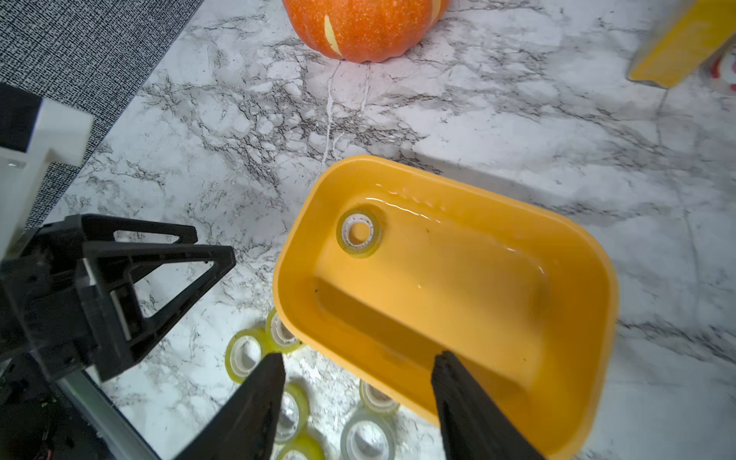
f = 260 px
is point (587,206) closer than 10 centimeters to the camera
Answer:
No
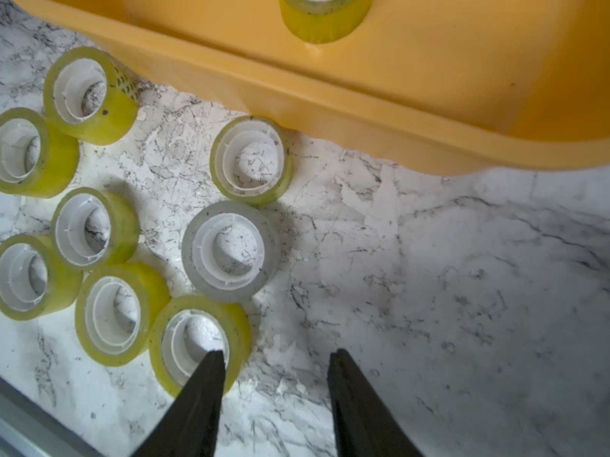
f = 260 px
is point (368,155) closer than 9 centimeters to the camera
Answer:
No
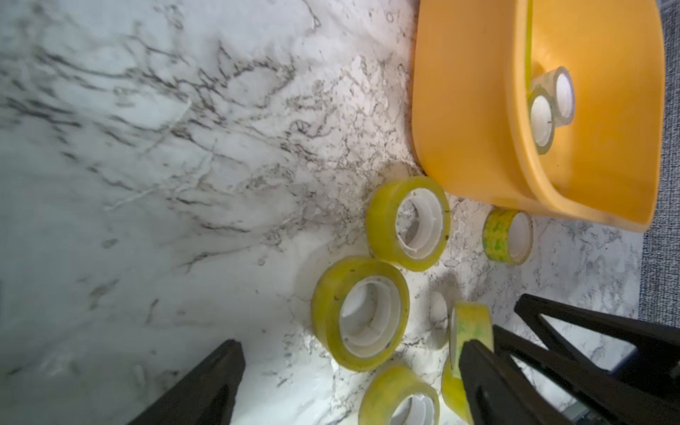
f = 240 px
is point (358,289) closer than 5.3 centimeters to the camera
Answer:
No
